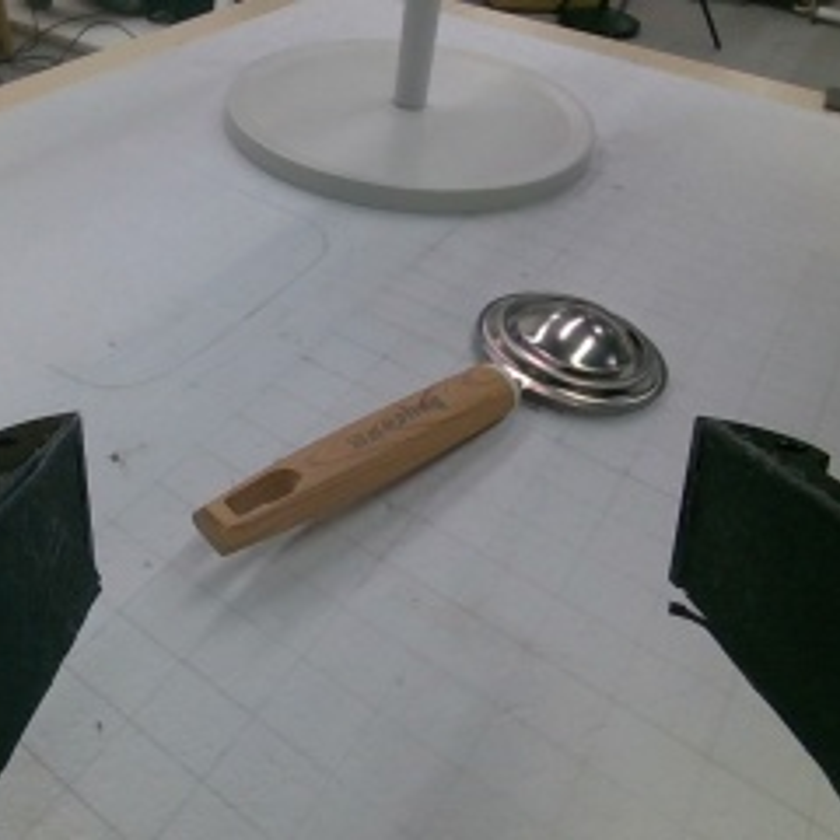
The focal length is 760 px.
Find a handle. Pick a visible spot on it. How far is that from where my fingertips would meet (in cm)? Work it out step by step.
Where the fingertips would meet: at (373, 469), depth ≈ 11.4 cm
Handle: at (404, 435), depth ≈ 23.1 cm
Ahead = object depth - fingertip depth = 23.1 - 11.4 = 11.7 cm
Right of the fingertips ≈ 1.9 cm
Down from the fingertips ≈ -0.3 cm
Total distance = √(ahead² + right² + down²) = √(11.7² + 1.9² + (-0.3)²) = 11.9 cm
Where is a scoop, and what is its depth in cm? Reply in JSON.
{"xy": [568, 355], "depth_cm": 28.5}
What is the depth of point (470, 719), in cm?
19.1
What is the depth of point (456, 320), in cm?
30.9
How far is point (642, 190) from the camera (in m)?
0.398
